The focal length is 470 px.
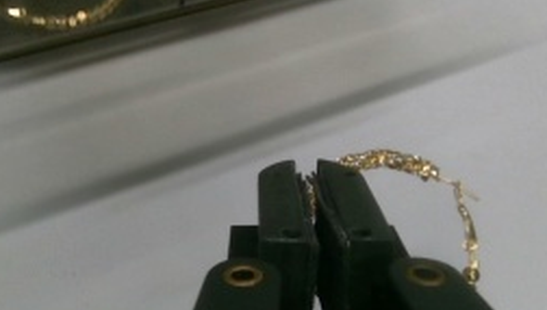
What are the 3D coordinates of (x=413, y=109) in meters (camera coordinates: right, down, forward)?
(0.067, -0.022, 0.228)

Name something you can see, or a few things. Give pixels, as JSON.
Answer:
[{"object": "gold bracelet", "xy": [428, 183]}]

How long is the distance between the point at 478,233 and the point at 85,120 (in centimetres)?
17.4

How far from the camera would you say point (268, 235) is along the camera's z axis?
0.08 metres

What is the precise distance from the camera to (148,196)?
0.617ft

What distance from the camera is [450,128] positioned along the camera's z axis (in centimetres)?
22.5

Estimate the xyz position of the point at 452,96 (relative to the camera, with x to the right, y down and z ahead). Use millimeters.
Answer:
(88, -29, 236)

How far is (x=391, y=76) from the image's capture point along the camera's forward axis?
23.7cm

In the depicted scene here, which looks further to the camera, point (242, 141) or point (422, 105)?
point (422, 105)

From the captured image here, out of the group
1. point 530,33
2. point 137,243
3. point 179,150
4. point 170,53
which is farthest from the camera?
point 530,33

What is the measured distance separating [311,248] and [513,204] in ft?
0.52

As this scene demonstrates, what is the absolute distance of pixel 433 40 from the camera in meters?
0.26

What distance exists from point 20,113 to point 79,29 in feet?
0.27

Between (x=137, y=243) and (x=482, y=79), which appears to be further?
(x=482, y=79)

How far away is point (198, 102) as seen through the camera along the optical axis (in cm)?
21.5

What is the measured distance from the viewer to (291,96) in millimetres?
223

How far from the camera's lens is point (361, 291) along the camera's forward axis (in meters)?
0.08

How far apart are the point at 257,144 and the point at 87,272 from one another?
8.6cm
